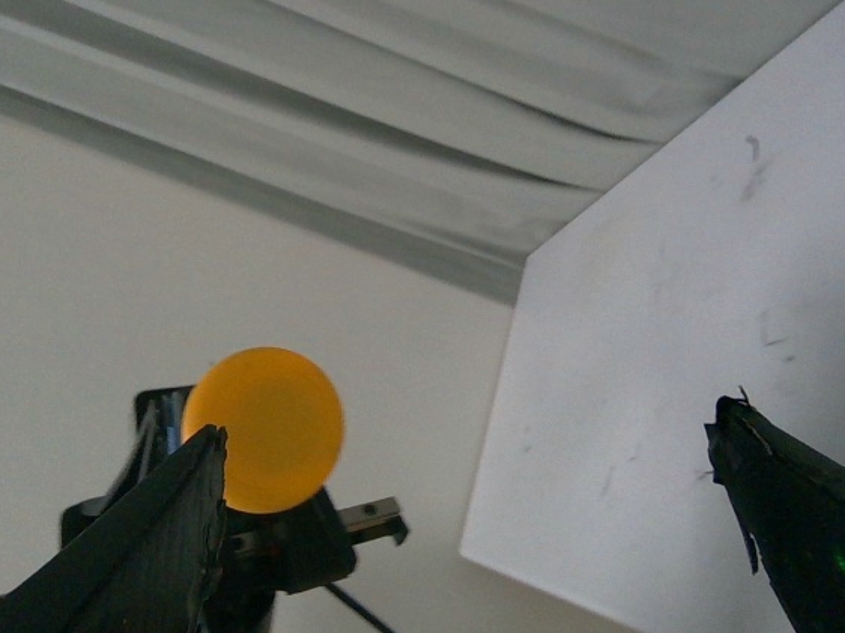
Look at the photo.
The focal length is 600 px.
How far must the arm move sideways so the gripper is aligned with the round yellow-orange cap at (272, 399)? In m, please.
left: 0.04
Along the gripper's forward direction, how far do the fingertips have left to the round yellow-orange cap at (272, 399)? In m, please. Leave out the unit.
0.03
